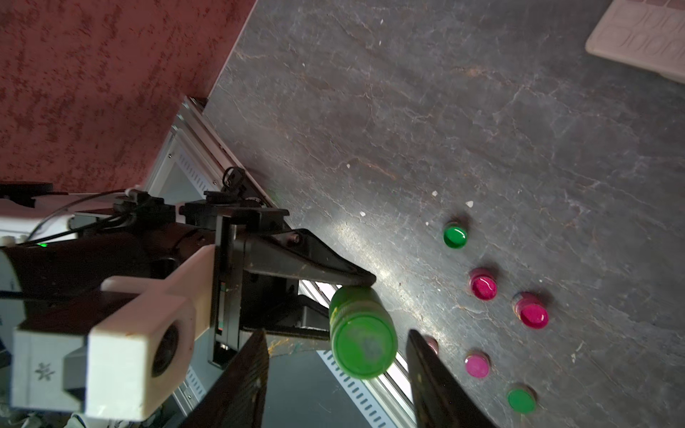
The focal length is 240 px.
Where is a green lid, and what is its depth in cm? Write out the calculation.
Pixel: (519, 397)
Edge pixels: (509, 404), (533, 395)
Apparent size = sqrt((533 - 509)**2 + (404 - 395)**2) = 26 px
True size ~ 3.3 cm
Depth = focal length * true size / apparent size = 240 * 3.3 / 26 = 30.5 cm
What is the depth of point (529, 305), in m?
0.297
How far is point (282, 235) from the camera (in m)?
0.175
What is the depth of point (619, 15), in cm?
25.9
